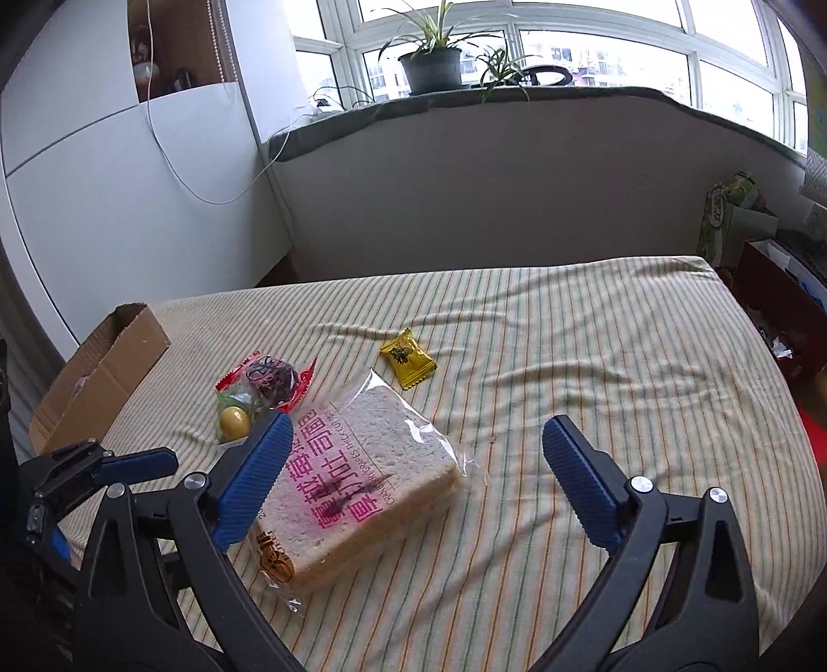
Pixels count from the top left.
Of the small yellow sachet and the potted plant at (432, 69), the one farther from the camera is the potted plant.
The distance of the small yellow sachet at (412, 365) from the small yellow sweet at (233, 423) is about 14 cm.
